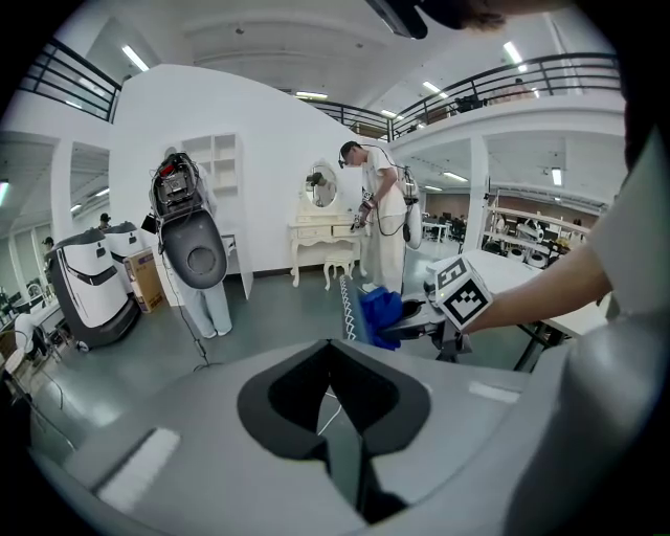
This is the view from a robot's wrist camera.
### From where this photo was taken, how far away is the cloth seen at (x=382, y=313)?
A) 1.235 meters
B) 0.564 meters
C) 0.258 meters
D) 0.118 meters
C

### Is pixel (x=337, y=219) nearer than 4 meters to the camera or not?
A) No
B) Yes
B

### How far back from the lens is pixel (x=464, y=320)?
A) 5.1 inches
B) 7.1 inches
B

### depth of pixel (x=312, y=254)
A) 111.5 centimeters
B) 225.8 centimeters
B

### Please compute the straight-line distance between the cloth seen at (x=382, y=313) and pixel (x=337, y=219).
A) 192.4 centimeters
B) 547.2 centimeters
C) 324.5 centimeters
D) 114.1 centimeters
A

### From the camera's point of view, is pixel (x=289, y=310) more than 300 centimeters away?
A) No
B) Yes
A

